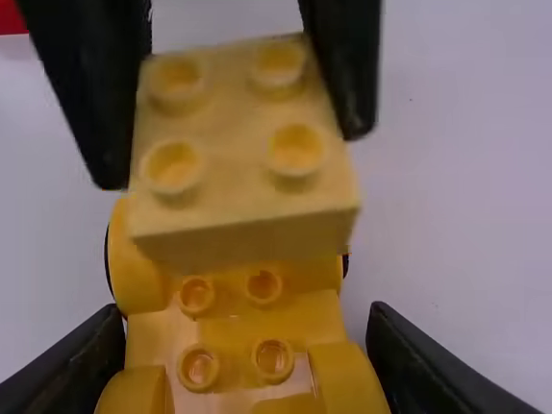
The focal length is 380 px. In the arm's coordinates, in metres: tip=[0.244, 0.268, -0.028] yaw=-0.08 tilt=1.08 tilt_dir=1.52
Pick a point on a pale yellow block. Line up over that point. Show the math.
Pale yellow block: at (243, 181)
Where the gripper would land: (248, 326)
Error right in the picture ~ 0.003 m
Error up in the picture ~ 0.005 m
Picture right, in the arm's axes = (cos(yaw), sin(yaw)) = (cos(-0.08), sin(-0.08)) = (0.997, -0.080)
Picture up, in the arm's axes = (-sin(yaw), cos(yaw)) = (0.080, 0.997)
Move = error right * picture right + error up * picture up = 0.003 * (0.997, -0.080) + 0.005 * (0.080, 0.997) = (0.003, 0.005) m
Target = tip + move = (0.244, 0.268) + (0.003, 0.005) = (0.247, 0.273) m
Length of the move = sqrt(0.003**2 + 0.005**2) = 0.006 m
Lined up already (within 0.02 m)? 0.006 < 0.02, so yes
